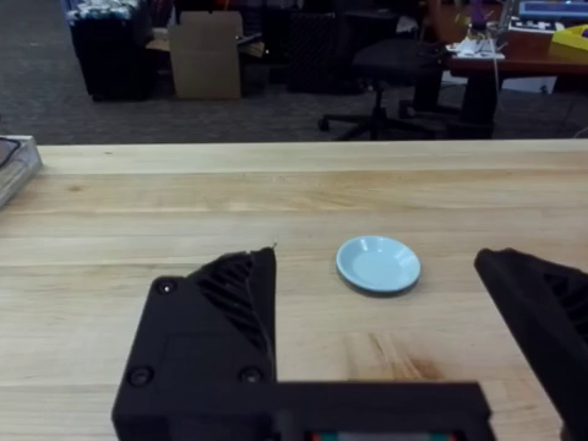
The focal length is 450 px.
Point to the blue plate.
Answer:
[379, 265]

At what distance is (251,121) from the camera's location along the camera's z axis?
2.91 m

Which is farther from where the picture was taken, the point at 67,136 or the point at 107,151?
the point at 67,136

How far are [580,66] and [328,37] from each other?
199.6 cm

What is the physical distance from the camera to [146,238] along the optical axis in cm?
48.1

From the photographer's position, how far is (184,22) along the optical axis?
291.7cm

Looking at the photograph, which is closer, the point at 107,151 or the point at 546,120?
the point at 107,151

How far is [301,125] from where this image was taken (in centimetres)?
285.4

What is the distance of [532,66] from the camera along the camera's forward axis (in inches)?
53.47

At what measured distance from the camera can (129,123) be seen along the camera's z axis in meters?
2.90

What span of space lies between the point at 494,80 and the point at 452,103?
1.71 metres

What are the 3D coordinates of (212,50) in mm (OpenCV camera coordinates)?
(-552, -1144, 3001)

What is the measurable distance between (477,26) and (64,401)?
1.58 meters

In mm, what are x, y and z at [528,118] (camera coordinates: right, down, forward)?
(1492, -651, 2915)

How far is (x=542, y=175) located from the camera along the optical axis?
596 millimetres

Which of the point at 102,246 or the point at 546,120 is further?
the point at 546,120

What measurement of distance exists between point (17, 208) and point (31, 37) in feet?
16.76

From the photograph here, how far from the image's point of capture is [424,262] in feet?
1.49
